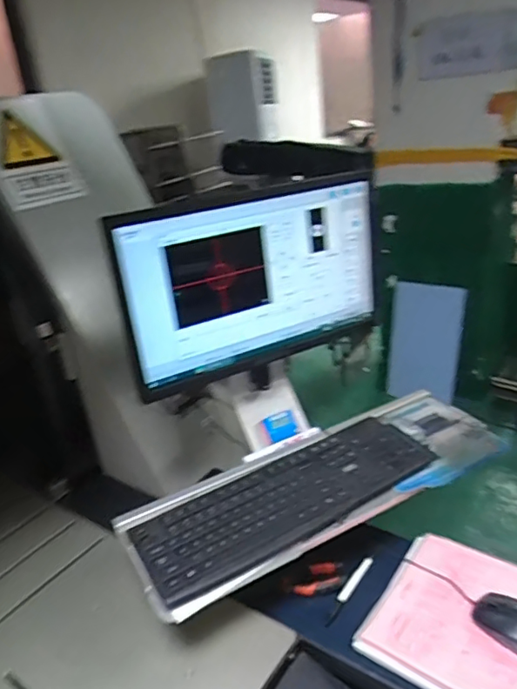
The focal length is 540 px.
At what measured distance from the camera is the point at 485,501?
6.730 feet

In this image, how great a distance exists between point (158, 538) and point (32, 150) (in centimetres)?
73.4

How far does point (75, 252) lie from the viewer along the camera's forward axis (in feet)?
3.285

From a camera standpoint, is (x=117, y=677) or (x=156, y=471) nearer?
(x=117, y=677)

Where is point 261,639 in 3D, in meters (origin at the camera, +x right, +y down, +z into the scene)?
(0.004, 0.383, 0.704)

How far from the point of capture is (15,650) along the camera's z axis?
727mm

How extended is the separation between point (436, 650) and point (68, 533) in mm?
620

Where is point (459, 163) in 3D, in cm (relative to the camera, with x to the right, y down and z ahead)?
(84.4, -75.6, 227.3)

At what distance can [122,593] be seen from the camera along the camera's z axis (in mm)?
784

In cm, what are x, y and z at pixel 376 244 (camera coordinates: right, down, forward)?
(61.1, -52.1, 281.3)

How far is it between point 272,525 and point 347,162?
7.982ft

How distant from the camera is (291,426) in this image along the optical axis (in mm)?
925

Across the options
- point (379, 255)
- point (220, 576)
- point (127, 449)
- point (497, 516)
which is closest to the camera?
point (220, 576)

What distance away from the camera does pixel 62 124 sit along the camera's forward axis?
1.027 metres

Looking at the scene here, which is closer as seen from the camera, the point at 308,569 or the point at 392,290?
the point at 308,569

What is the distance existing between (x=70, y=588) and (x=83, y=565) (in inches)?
1.71

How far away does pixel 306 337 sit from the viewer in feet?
2.911

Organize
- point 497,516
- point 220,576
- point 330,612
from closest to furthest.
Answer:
point 220,576 < point 330,612 < point 497,516

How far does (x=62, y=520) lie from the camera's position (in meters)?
0.978

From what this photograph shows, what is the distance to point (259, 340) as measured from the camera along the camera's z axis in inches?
33.27

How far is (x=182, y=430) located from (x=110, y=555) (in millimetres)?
276

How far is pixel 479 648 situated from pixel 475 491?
5.057 ft

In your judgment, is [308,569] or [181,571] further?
[308,569]
